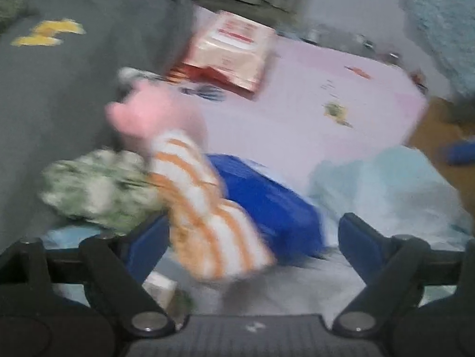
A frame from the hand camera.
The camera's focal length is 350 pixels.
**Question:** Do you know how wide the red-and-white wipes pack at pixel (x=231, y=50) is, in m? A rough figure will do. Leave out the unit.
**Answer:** 0.12

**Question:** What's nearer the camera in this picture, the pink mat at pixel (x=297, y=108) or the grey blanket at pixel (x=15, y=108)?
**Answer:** grey blanket

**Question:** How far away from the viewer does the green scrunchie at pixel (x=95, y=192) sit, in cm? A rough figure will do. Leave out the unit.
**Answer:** 22

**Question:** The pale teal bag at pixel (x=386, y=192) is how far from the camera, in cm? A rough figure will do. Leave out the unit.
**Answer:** 29

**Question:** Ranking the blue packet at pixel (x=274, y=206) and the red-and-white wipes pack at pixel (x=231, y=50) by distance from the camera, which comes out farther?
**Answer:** red-and-white wipes pack

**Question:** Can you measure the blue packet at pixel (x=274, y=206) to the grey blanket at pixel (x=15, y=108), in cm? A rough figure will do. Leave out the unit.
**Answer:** 23

